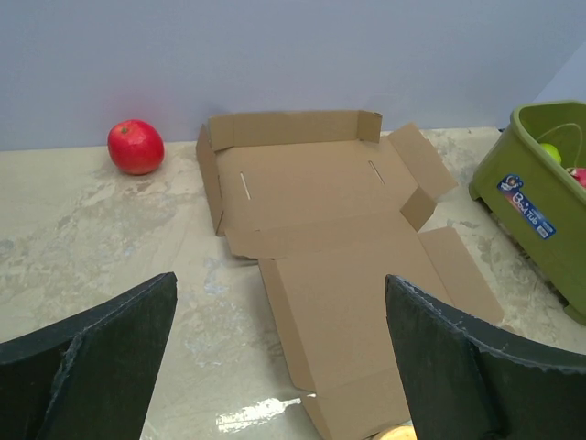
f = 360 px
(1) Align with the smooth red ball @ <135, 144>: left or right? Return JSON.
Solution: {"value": "left"}
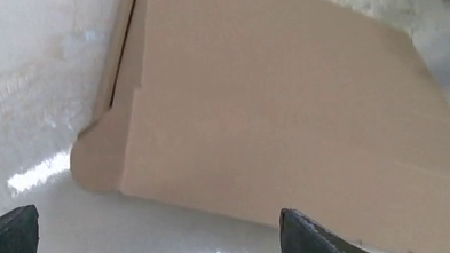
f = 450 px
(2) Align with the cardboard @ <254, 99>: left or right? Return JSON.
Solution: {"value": "right"}
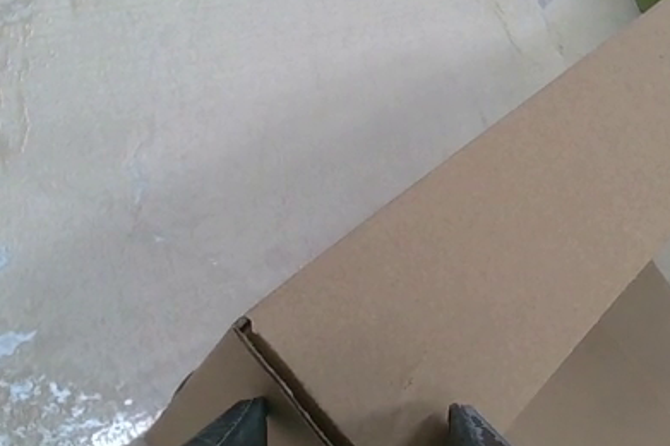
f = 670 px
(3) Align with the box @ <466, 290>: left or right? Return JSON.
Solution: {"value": "right"}
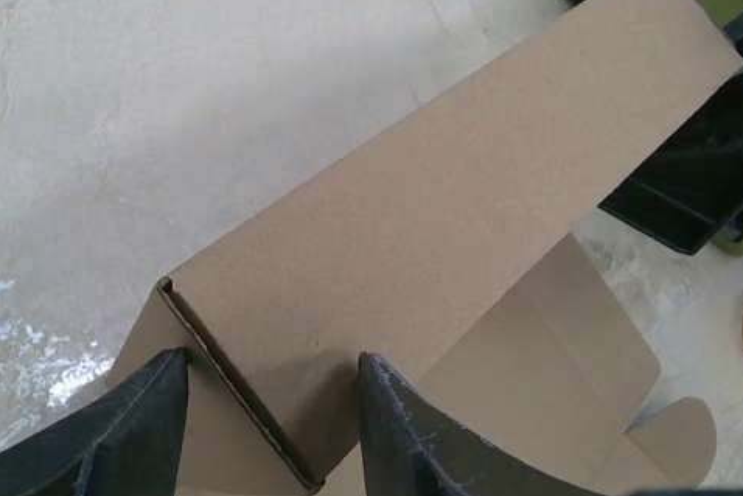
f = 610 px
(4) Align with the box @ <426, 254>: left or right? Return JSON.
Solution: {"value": "right"}
